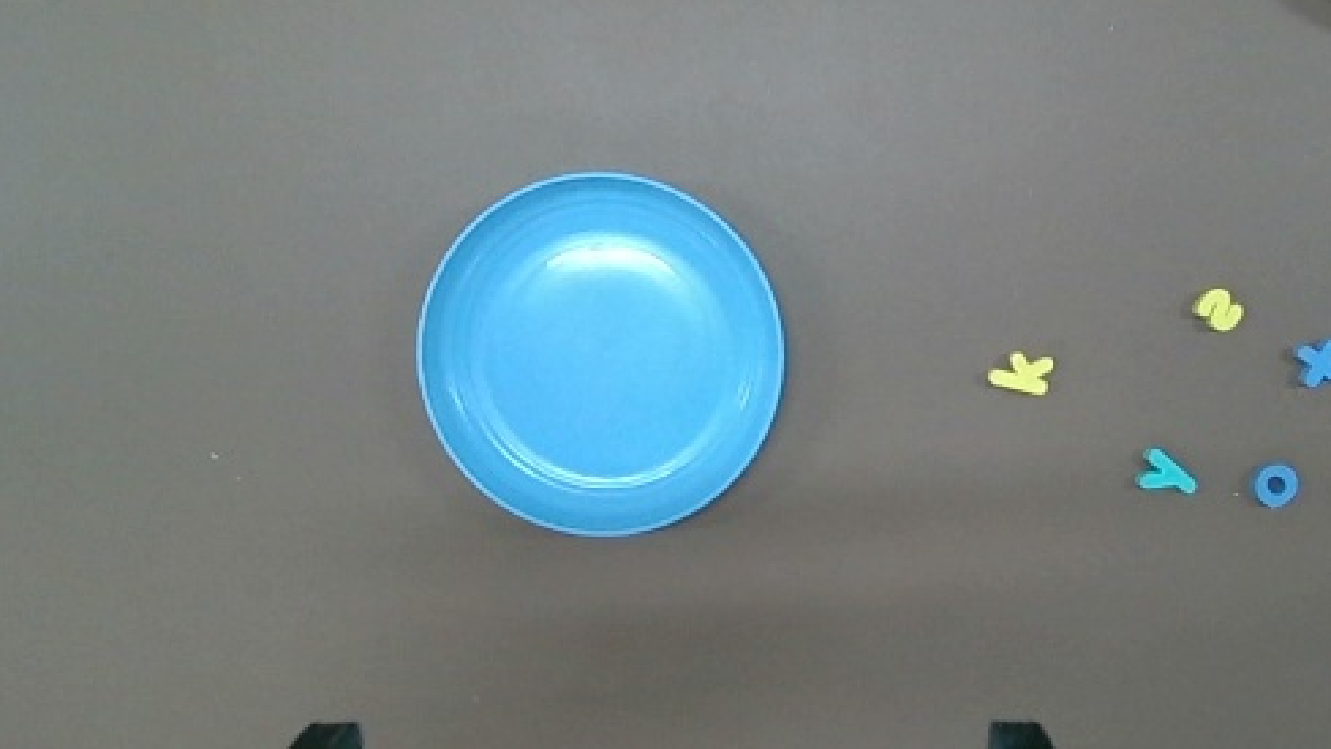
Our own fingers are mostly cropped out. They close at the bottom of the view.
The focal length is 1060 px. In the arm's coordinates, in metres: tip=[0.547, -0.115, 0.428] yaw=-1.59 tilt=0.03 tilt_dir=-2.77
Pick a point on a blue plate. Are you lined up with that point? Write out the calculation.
Blue plate: at (602, 341)
Spot straight below the gripper: (720, 373)
Error right in the image ≈ -0.065 m
Error up in the image ≈ 0.019 m
Image right, in the arm's axes = (cos(yaw), sin(yaw)) = (cos(-1.59), sin(-1.59)) = (-0.019, -1.000)
Image up, in the arm's axes = (-sin(yaw), cos(yaw)) = (1.000, -0.019)
Move = error right × image right + error up × image up = -0.065 × (-0.019, -1.000) + 0.019 × (1.000, -0.019) = (0.020, 0.065) m
Goal = tip + move = (0.547, -0.115) + (0.020, 0.065) = (0.567, -0.050) m
Length of the move = √(0.020² + 0.065²) = 0.068 m
Lined up (within 0.02 m)? 0.068 ≥ 0.02, so no
